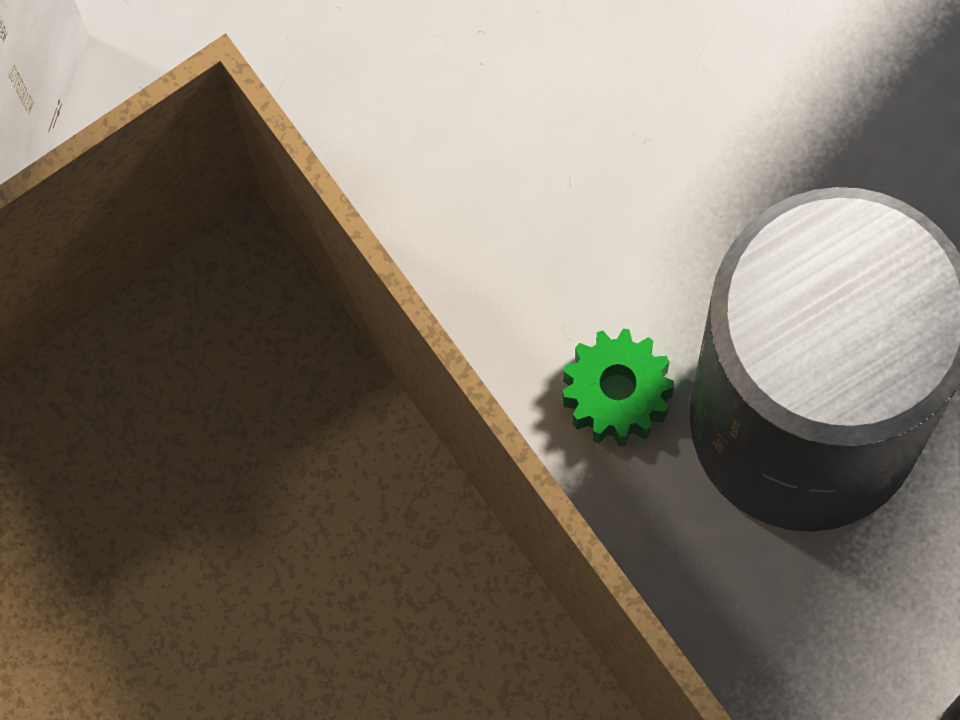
Question: So how far away from us is the can near (x=826, y=357) in this picture?
Answer: about 74.6 centimetres

Question: Compute the depth of the gear near (x=625, y=365) in camera coordinates.
Answer: about 85.9 centimetres

Question: If I drew a straight line from the can near (x=826, y=357) to the gear near (x=625, y=365), how long would it be?
Answer: about 12.1 centimetres

Question: What's the z-distance of pixel (x=374, y=211) from the camera?
Answer: about 88.5 centimetres

Question: Say the depth of pixel (x=184, y=694).
Answer: about 85.0 centimetres

Question: dist pixel (x=184, y=694) to pixel (x=608, y=394)?
Answer: about 14.7 centimetres

Question: Straight-line distance, pixel (x=374, y=211) to pixel (x=701, y=539)?
Answer: about 13.5 centimetres

Question: Could you estimate how far pixel (x=701, y=539) is from the camera?
Answer: about 86.0 centimetres

